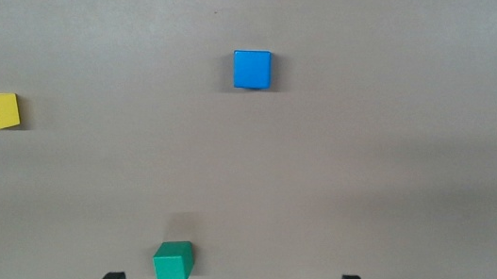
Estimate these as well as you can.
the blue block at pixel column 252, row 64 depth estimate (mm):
496
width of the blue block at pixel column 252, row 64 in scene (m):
0.049
